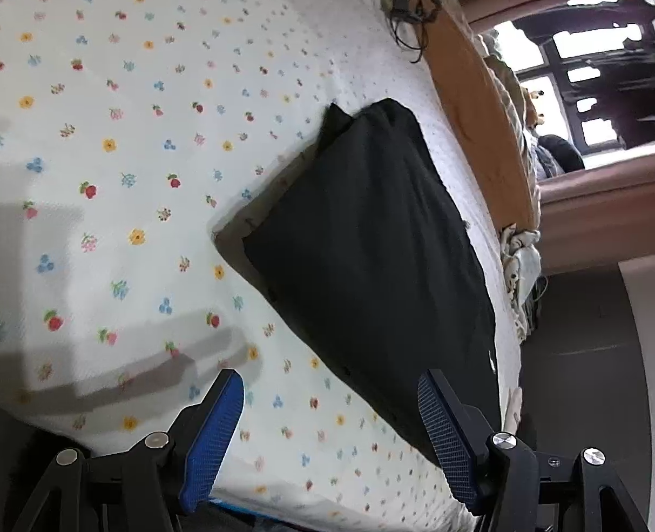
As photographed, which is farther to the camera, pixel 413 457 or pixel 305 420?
pixel 413 457

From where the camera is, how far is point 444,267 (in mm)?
334

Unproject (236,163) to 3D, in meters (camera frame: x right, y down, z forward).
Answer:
(-0.052, -0.059, 0.180)

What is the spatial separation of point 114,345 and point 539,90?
2.75m

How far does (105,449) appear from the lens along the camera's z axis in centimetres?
9.1

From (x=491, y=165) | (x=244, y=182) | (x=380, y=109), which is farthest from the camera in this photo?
(x=491, y=165)

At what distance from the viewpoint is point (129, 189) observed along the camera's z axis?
0.12m

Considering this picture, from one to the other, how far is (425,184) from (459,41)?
24.97 inches

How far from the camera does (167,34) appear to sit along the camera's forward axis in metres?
0.15

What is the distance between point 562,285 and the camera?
1.78 metres

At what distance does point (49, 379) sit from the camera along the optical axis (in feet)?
0.27

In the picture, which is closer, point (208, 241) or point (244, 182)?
point (208, 241)

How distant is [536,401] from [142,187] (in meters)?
1.98

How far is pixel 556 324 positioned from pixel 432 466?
1861 millimetres

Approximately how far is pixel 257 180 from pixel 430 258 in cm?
17.8

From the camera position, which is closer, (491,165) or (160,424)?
(160,424)

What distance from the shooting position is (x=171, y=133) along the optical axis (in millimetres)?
146

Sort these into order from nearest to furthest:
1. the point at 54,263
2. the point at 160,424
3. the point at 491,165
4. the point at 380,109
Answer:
1. the point at 54,263
2. the point at 160,424
3. the point at 380,109
4. the point at 491,165

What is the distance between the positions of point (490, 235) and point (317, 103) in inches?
28.76

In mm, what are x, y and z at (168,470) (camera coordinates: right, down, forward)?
(-36, 45, 58)

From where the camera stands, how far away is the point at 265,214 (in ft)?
0.63

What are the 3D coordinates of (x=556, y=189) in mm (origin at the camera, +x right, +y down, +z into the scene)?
(1212, -424, 1432)

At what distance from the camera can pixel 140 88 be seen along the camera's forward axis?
0.13 metres
